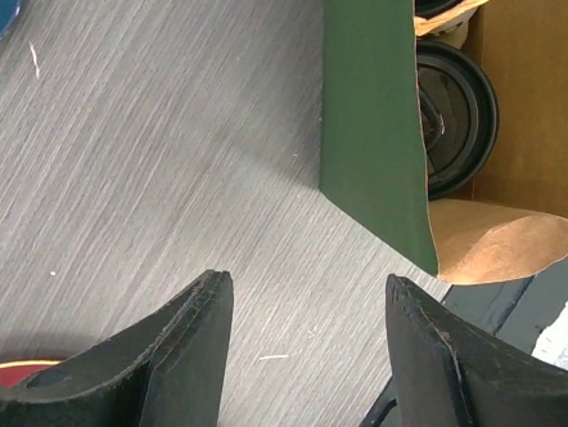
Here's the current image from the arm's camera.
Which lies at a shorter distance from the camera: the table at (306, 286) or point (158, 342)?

point (158, 342)

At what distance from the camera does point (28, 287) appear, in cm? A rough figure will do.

40

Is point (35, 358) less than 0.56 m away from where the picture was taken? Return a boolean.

true

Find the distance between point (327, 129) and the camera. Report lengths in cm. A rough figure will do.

35

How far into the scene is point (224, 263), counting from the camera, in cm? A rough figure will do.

41

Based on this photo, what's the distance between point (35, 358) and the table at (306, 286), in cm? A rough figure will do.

22

